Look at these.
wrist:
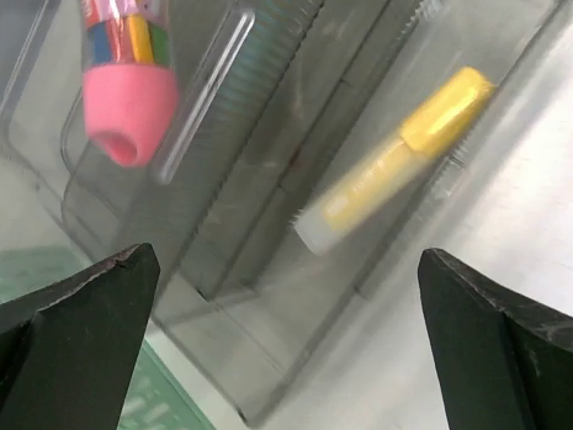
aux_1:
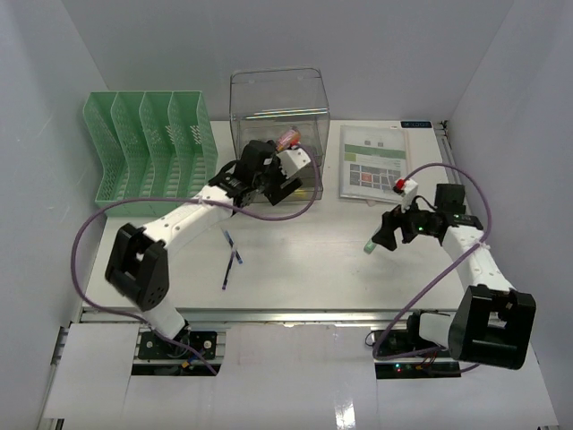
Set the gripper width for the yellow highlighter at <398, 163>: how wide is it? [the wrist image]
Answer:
2.3 centimetres.
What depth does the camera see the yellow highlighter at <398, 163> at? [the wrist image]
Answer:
22.9 centimetres.
